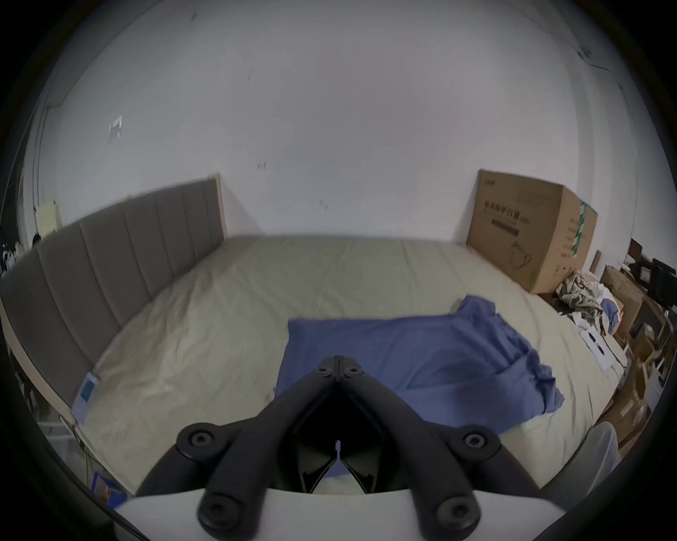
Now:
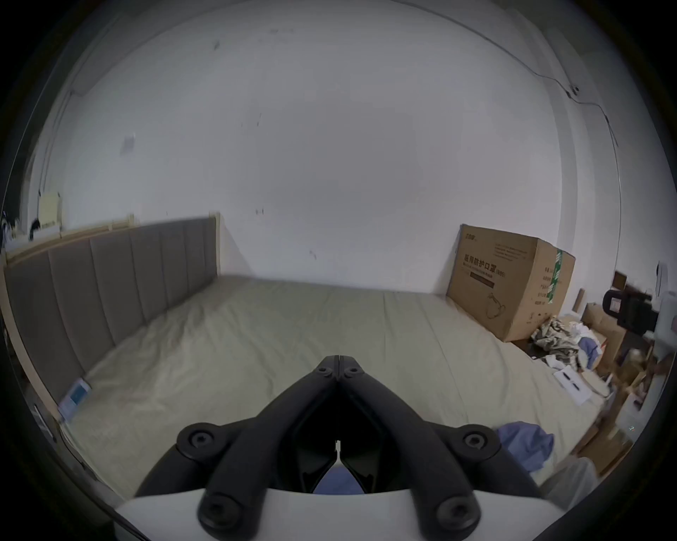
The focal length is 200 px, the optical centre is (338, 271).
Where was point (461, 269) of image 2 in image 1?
[481, 217]
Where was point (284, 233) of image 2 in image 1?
[291, 185]
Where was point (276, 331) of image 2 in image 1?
[291, 286]
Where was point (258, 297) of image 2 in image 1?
[268, 254]
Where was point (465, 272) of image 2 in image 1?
[486, 219]
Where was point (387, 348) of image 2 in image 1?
[414, 298]
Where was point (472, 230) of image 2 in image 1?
[491, 176]
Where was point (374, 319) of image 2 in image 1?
[396, 267]
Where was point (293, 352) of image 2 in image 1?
[311, 307]
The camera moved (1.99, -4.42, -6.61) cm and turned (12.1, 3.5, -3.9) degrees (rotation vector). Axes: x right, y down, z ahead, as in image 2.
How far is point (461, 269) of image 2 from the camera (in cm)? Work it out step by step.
Same point in image 1: (481, 217)
Lens distortion: too large to triangulate
Depth ≈ 112.4 cm
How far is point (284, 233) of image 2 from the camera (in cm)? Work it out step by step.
Same point in image 1: (291, 185)
Lens distortion: too large to triangulate
Depth ≈ 109.9 cm
